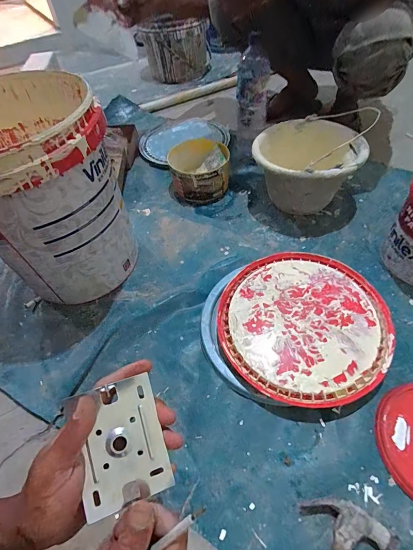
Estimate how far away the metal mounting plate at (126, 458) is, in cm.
28.1
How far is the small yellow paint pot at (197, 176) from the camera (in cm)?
87.8
